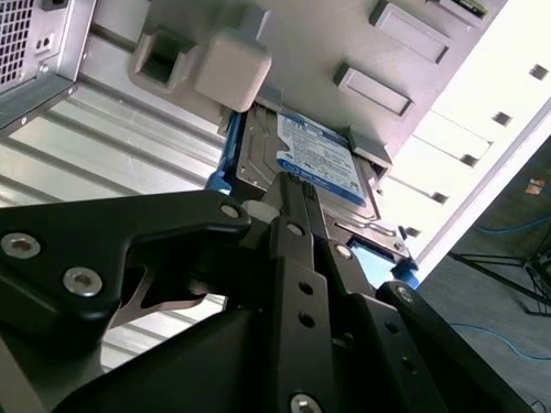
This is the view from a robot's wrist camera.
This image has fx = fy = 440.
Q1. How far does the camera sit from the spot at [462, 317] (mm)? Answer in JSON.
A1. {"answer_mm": 1524}

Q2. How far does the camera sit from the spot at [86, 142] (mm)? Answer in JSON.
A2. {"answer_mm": 363}

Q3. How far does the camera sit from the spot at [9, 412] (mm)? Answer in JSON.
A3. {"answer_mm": 69}

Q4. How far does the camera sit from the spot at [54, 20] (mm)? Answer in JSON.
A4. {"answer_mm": 286}

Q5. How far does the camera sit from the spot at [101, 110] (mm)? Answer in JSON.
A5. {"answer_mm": 350}

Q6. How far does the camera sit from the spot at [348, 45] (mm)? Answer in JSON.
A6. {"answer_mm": 317}

